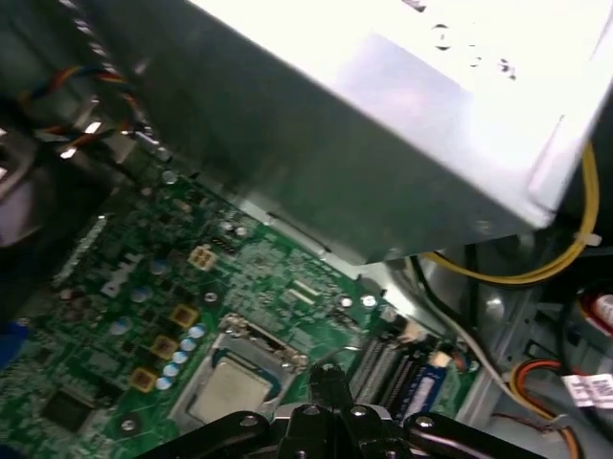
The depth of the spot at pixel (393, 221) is 0.128 meters.
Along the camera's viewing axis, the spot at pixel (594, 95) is 0.089 meters out.
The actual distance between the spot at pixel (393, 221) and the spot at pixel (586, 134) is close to 0.058 meters.
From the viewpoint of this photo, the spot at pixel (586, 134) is 0.088 meters away.
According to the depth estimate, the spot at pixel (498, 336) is 0.239 meters from the camera.
